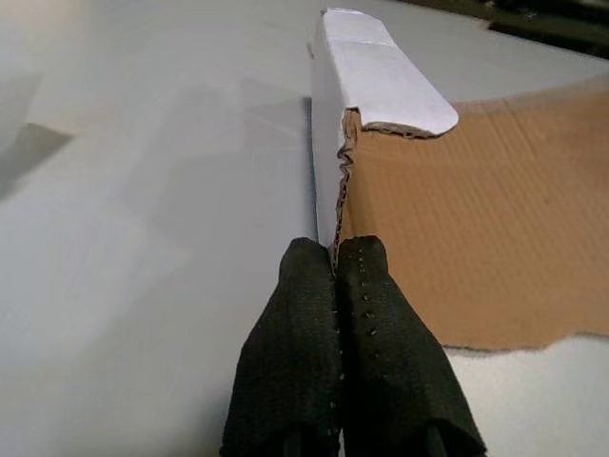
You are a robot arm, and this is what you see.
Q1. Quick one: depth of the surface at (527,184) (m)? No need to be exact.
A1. I'd say 0.21 m.

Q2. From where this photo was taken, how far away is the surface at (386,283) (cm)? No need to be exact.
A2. Approximately 7 cm.

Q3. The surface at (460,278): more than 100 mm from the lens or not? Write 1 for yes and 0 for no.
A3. 1

